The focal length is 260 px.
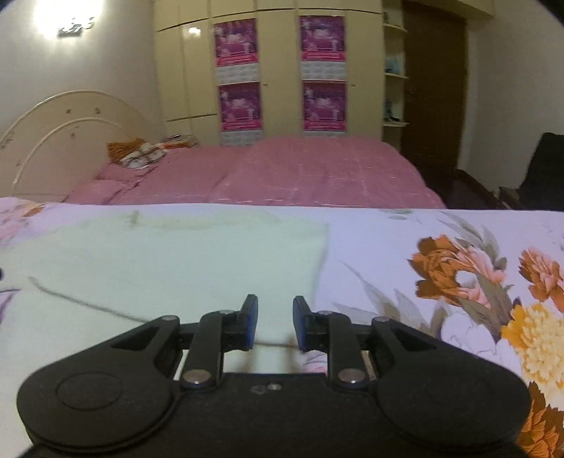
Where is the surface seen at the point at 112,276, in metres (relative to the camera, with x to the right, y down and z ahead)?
(-0.182, 0.038, 0.246)

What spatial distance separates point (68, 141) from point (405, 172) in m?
1.948

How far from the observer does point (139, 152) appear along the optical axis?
1.605 metres

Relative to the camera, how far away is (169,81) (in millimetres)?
2009

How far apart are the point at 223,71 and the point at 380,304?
2.448 meters

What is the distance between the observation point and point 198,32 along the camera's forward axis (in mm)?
1726

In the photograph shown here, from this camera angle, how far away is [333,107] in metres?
2.131

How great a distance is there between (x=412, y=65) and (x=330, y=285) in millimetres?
3143

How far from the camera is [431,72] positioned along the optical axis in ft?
7.090

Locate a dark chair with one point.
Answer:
(543, 166)

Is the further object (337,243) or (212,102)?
(212,102)

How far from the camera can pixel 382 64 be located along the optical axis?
5.997ft

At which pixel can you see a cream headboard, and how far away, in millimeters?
[63, 137], 1078 millimeters

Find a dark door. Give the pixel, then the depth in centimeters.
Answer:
[434, 88], 227.3 centimeters

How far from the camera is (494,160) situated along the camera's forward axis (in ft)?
6.799

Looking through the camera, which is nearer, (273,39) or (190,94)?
(273,39)

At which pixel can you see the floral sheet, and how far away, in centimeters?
[388, 247], 27.9 centimeters

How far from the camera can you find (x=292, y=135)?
2.315 meters

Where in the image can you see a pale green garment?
[169,257]

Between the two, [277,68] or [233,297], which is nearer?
[233,297]

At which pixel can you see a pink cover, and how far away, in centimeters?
(282,169), 125.4 centimeters

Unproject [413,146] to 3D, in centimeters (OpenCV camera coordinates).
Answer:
(162.9, -116.2, 271.2)

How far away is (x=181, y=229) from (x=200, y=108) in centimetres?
233.2
